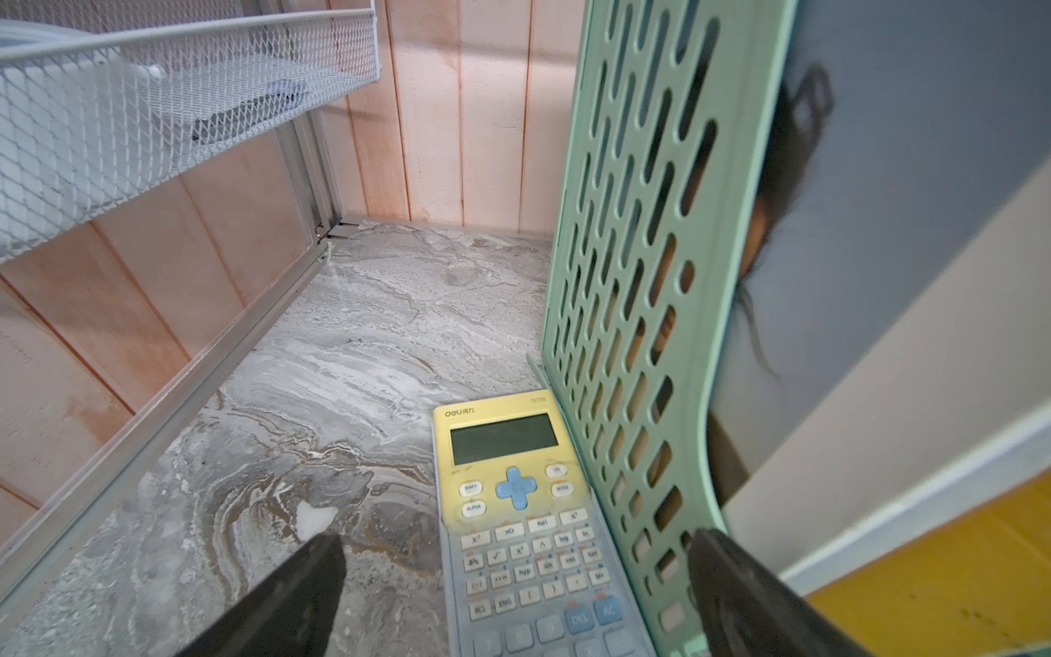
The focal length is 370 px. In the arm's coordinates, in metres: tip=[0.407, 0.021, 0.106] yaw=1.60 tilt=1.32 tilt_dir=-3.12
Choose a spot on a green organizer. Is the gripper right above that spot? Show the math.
Green organizer: pixel (647, 238)
Going straight down, the gripper lands at: (506, 632)
Gap right in the image ~ 0.044 m
Gap up in the image ~ 0.080 m
Image right, in the arm's axes = (cos(yaw), sin(yaw)) = (cos(1.60), sin(1.60)) = (-0.029, 1.000)
Image up, in the arm's axes = (-sin(yaw), cos(yaw)) = (-1.000, -0.029)
Move = gap right * image right + gap up * image up = 0.044 * (-0.029, 1.000) + 0.080 * (-1.000, -0.029) = (-0.081, 0.042) m
Goal = tip + move = (0.407, 0.021) + (-0.081, 0.042) = (0.326, 0.063) m
Length of the move = sqrt((-0.081)**2 + 0.042**2) = 0.091 m
Lined up (within 0.02 m)? 0.091 >= 0.02, so no
